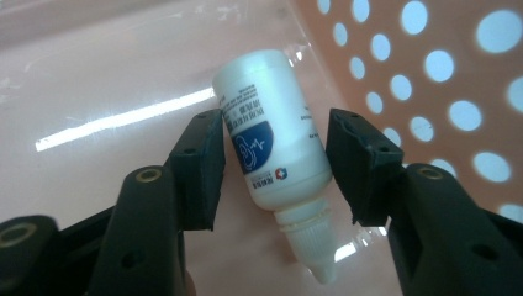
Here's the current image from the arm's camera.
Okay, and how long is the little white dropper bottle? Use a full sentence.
Tip to tip, the little white dropper bottle measures about 81mm.
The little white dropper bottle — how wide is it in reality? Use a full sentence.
The little white dropper bottle has a width of 28mm.
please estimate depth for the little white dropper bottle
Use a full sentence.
The z-distance from the camera to the little white dropper bottle is 86mm.
